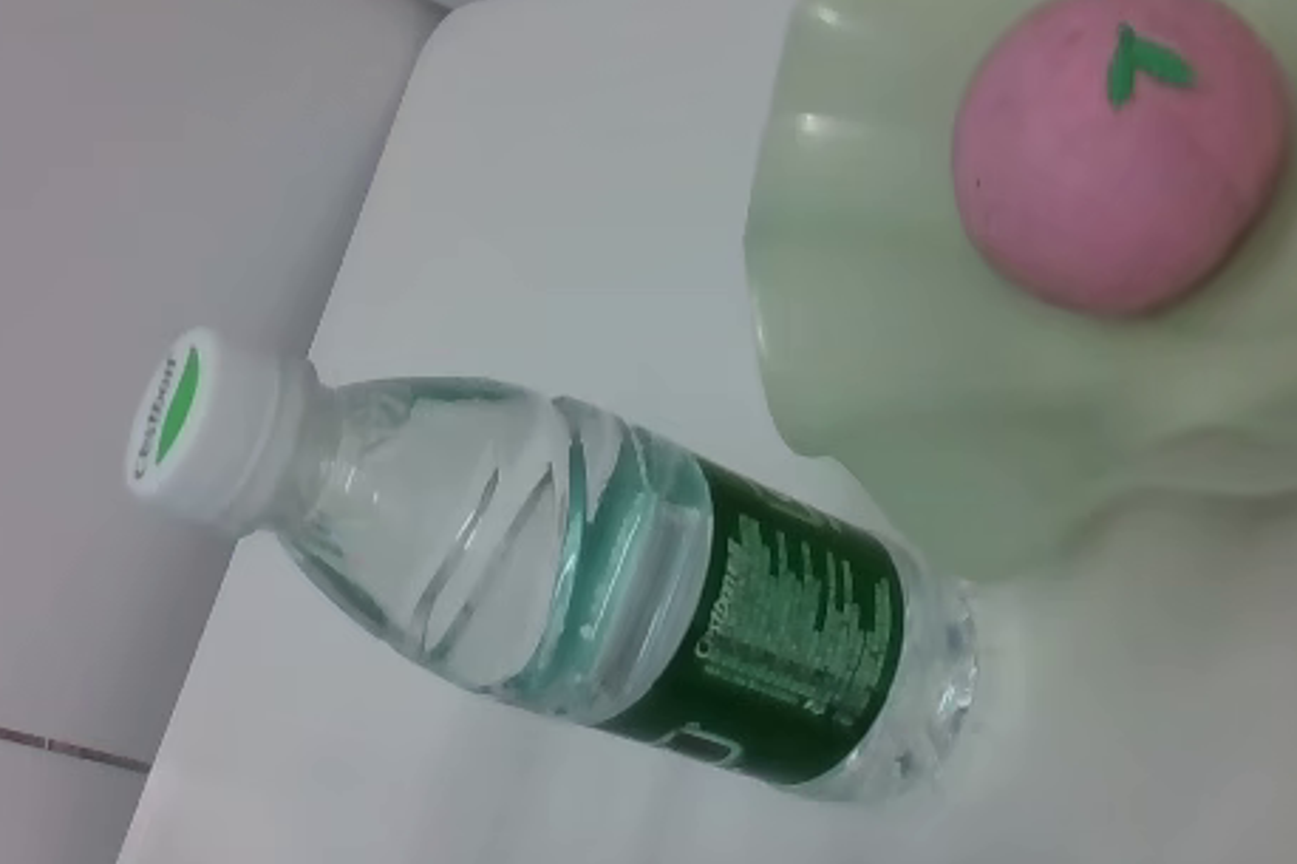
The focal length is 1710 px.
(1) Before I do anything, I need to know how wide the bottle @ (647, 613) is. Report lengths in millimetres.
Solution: 58 millimetres
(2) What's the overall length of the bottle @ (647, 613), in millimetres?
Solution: 178 millimetres
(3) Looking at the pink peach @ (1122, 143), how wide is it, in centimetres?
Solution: 6.1 centimetres
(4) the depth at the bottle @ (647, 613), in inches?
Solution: 12.5 inches
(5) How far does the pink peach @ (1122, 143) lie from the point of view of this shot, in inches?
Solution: 12.8 inches
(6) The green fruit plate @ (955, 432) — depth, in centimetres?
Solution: 35.4 centimetres
